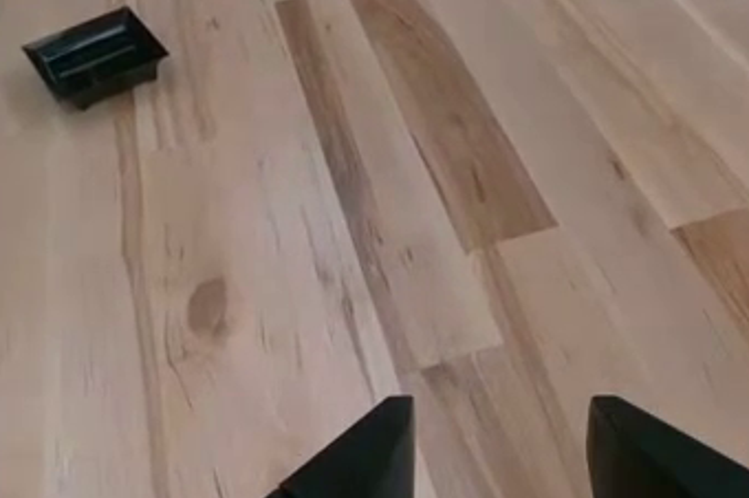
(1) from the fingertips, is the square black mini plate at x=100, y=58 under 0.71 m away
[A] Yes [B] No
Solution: [A] Yes
